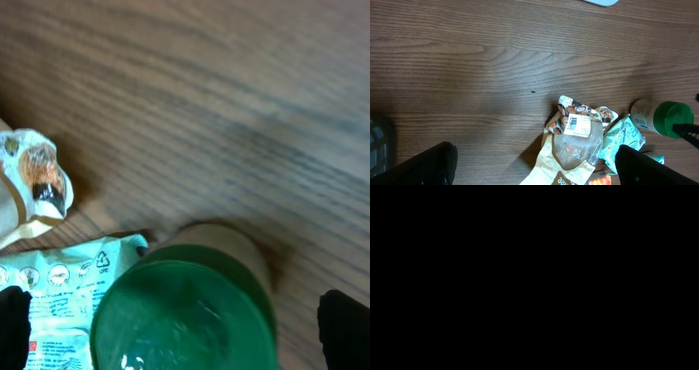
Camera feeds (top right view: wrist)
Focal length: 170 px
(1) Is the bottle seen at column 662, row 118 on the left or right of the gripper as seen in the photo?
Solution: right
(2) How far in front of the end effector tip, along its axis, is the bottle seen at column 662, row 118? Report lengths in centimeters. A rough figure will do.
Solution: 18
